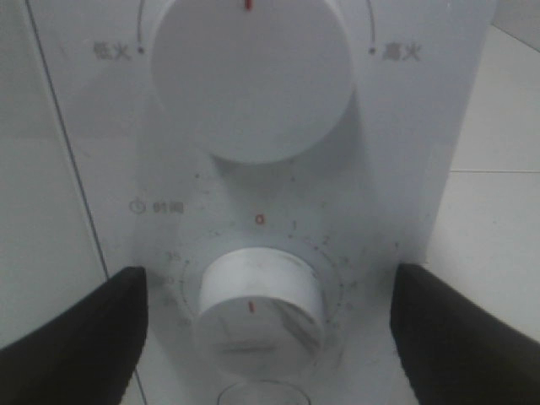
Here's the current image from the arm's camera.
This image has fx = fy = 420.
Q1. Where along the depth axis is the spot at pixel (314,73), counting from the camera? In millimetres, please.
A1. 74 mm

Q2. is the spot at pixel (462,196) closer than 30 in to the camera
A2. yes

